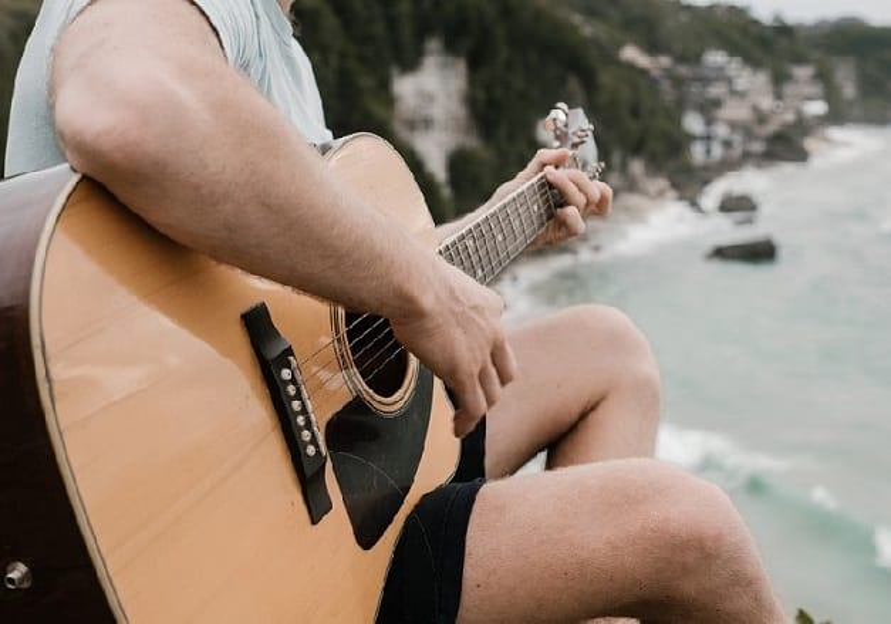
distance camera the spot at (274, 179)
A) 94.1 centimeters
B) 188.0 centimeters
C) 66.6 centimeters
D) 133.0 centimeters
A) 94.1 centimeters
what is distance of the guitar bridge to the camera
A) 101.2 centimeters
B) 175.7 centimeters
A) 101.2 centimeters
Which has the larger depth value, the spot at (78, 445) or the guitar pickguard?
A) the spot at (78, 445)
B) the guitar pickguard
B) the guitar pickguard
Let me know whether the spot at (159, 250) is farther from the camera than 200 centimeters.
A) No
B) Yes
A) No
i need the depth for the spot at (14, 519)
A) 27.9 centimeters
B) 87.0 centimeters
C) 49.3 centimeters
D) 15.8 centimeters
B) 87.0 centimeters
